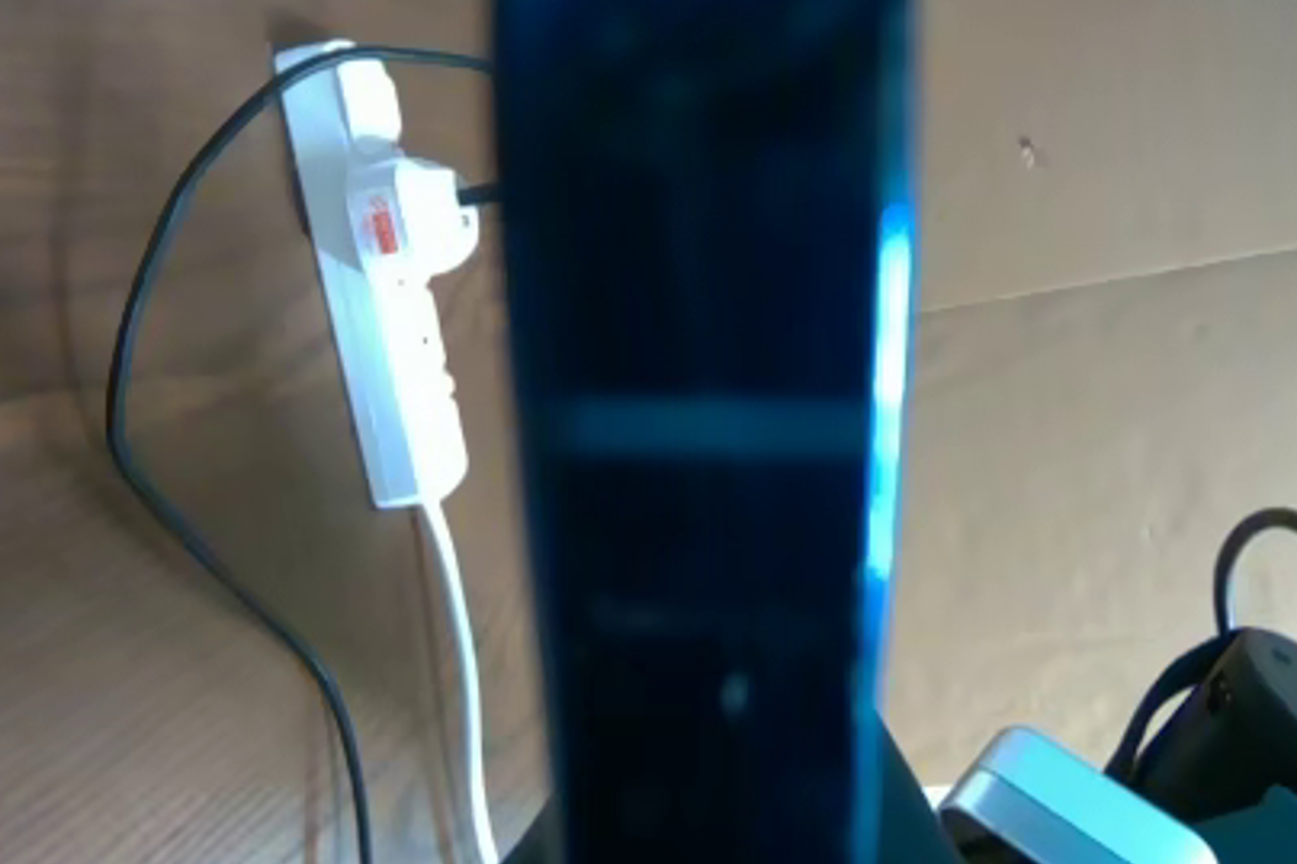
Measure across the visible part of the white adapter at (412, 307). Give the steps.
True size ≈ 19.7 cm
Edge pixels: (355, 61), (455, 490)
Size in pixels = √((455 − 355)² + (490 − 61)²) = 441 px
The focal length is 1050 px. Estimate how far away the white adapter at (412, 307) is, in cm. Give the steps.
Distance from the camera = focal length × true size ÷ size in pixels = 1050 × 19.7 ÷ 441 = 46.9 cm
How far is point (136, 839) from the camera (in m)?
0.301
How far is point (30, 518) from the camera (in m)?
0.284
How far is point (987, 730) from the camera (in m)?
0.889
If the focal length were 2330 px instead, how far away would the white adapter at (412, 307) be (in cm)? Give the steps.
Distance from the camera = focal length × true size ÷ size in pixels = 2330 × 19.7 ÷ 441 = 104.1 cm
